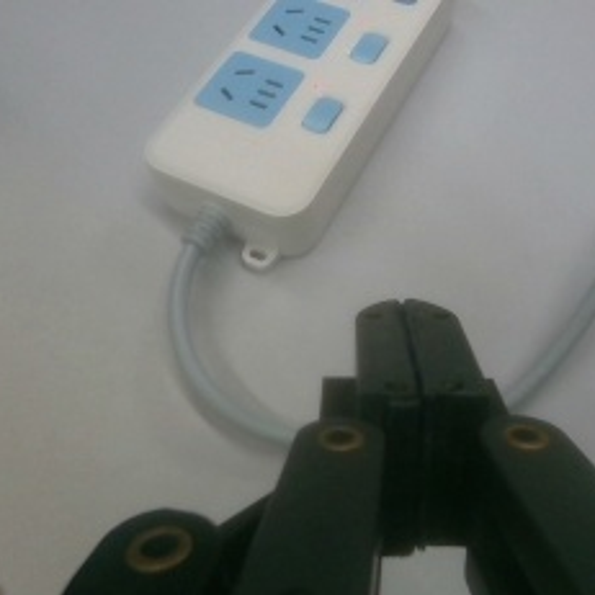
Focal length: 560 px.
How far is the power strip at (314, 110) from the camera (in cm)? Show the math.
Actual size ≈ 7.1 cm
Edge pixels: (225, 55), (372, 146)
Apparent size = √((372 - 225)² + (146 - 55)²) = 173 px
Depth = focal length · actual size / apparent size = 560 · 7.1 / 173 = 23.0 cm
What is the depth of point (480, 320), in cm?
21.0
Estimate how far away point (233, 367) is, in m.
0.202
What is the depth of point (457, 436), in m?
0.081
